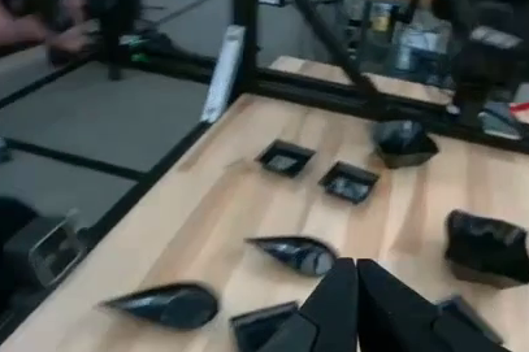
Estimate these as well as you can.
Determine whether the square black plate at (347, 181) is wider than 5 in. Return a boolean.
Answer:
false
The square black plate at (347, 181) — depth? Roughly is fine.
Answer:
approximately 21 in
